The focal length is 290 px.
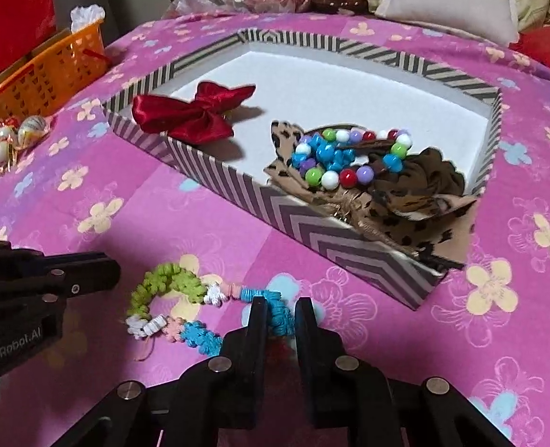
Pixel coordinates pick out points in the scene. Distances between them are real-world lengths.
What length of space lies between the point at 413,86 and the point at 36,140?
50.5 centimetres

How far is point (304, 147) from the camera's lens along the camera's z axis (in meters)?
0.171

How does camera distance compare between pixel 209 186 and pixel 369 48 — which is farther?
pixel 369 48

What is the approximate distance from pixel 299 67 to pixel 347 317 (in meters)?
0.287

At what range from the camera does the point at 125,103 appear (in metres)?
0.272

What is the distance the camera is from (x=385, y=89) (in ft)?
0.847

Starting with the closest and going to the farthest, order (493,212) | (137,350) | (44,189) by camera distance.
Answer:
(137,350) → (493,212) → (44,189)

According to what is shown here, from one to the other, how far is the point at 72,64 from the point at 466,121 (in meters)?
0.630

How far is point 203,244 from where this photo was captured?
170 millimetres

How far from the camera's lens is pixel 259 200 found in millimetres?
153

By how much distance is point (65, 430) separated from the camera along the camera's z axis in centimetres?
9.9

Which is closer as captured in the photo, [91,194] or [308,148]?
[308,148]

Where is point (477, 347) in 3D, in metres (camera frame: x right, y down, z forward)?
(0.099, 0.059, 0.109)

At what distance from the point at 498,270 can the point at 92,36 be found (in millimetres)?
675

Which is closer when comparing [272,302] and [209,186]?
[272,302]

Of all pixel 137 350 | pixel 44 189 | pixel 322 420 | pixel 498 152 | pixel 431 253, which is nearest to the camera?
pixel 322 420

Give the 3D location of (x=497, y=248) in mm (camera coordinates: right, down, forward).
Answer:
(134, 14, 140)

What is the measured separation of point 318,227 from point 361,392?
80 millimetres

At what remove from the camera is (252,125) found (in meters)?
0.240

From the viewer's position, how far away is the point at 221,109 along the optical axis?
22.7cm

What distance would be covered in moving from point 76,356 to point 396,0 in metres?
0.937

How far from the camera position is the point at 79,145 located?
0.286m

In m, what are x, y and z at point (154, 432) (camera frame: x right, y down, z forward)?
(-0.033, 0.056, 0.060)
